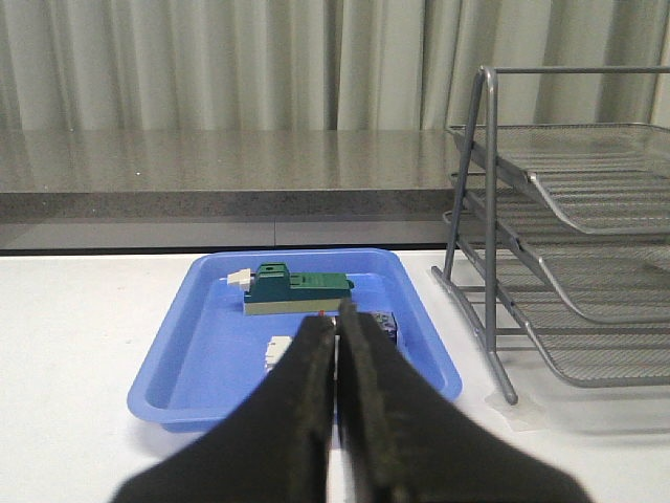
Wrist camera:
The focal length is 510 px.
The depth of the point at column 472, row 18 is 1.21 m.
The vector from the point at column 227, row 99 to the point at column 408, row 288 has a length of 0.87 m.
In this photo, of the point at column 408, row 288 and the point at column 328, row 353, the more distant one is the point at column 408, row 288.
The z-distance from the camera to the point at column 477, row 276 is 0.65 m.
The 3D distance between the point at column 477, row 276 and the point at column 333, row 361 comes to 0.57 m.
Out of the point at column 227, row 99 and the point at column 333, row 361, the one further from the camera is the point at column 227, row 99.
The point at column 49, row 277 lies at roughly 0.67 m from the camera.
